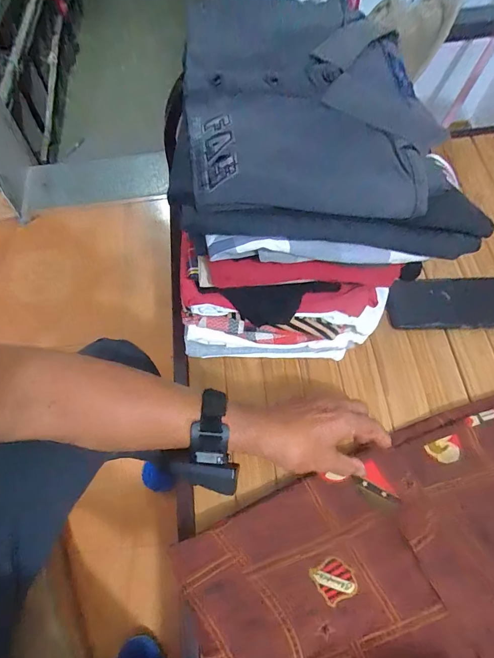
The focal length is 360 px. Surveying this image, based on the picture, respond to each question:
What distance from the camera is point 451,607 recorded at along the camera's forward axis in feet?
1.060

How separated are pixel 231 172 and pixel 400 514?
1.240 ft

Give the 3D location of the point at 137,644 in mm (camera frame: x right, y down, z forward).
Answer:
(-206, 591, 570)

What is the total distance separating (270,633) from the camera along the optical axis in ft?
1.025

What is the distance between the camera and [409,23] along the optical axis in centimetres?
58.0

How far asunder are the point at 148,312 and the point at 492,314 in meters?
0.807

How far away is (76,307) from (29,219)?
0.350m

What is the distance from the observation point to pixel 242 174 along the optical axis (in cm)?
31.3

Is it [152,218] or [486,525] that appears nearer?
[486,525]

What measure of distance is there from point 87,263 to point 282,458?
1.016 m

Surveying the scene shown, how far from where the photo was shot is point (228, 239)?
321 mm

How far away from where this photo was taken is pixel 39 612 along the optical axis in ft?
1.405

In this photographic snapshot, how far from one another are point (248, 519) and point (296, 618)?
0.330 ft

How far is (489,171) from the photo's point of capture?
66.9 centimetres

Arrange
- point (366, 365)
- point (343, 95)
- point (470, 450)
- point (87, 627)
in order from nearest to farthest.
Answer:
point (343, 95), point (470, 450), point (366, 365), point (87, 627)

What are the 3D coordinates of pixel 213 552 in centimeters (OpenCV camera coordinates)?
(-3.7, 23.7, 34.4)

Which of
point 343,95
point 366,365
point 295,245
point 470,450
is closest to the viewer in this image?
point 295,245

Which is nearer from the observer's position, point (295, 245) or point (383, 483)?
point (295, 245)

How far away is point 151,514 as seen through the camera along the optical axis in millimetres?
722

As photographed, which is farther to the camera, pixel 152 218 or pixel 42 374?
pixel 152 218

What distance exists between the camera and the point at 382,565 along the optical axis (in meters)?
0.344

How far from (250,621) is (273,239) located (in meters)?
0.362

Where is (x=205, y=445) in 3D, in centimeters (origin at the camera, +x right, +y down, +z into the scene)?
(-4.1, 11.2, 31.9)
